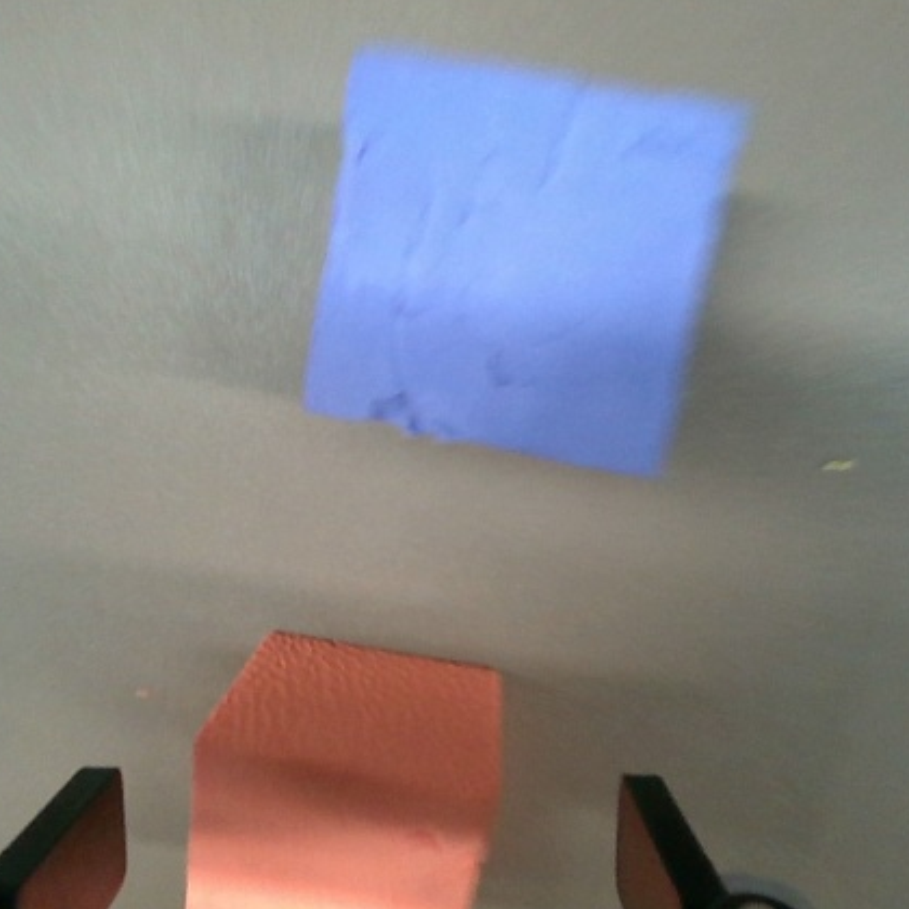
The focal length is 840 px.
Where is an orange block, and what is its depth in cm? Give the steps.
Location: (343, 832)
Opposite edges: (191, 820), (491, 842)
Size in pixels = sqrt((491 - 191)^2 + (842 - 820)^2) = 301 px
Actual size ≈ 5.7 cm
Distance = focal length * actual size / size in pixels = 840 * 5.7 / 301 = 15.9 cm
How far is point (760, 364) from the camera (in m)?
0.195
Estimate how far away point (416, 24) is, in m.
0.184
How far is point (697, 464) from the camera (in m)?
0.201
